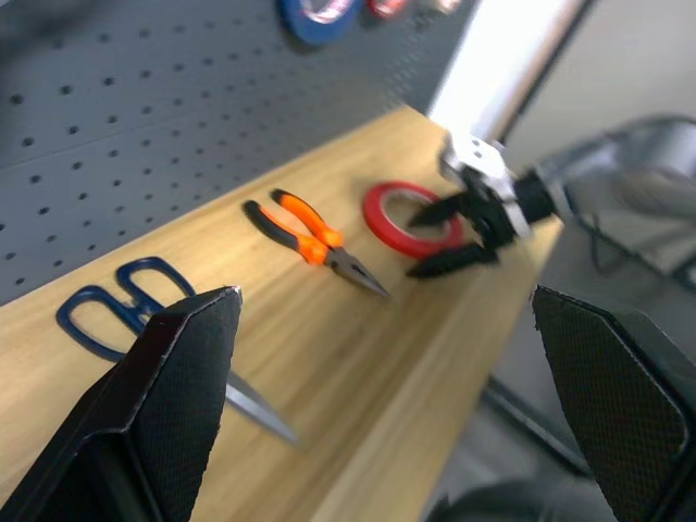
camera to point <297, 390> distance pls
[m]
0.295

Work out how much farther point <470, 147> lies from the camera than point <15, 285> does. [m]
0.072

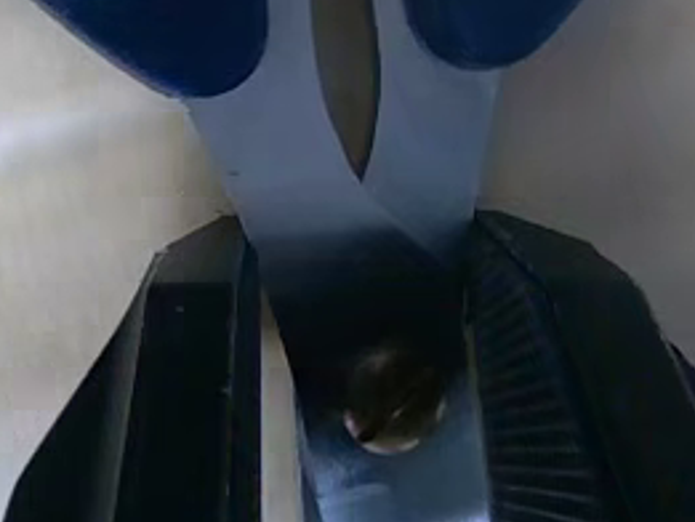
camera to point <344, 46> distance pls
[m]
0.092

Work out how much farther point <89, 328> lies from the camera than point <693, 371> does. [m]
0.026

